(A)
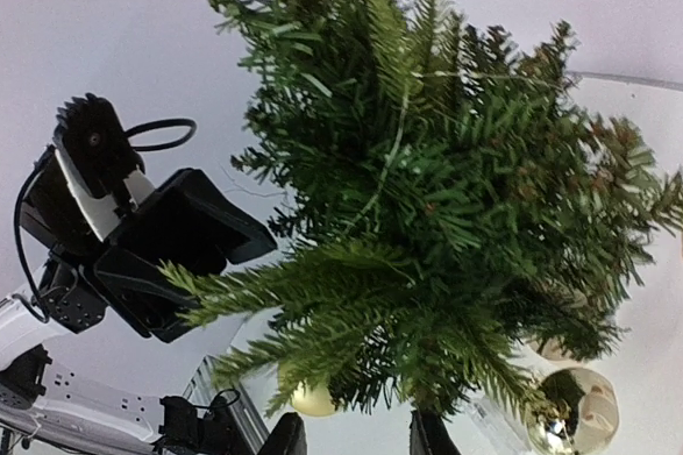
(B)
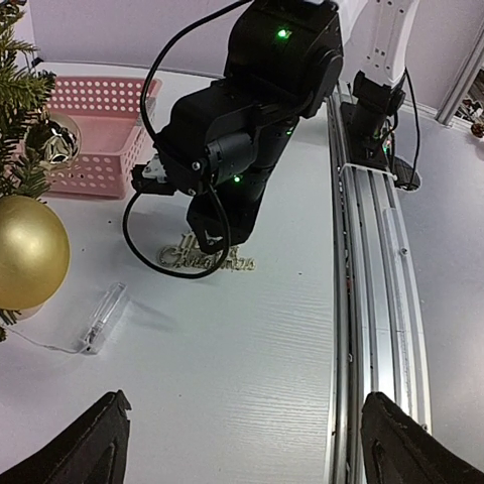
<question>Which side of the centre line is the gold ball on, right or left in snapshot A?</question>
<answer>Right</answer>
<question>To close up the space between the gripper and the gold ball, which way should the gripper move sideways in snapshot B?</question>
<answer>Left</answer>
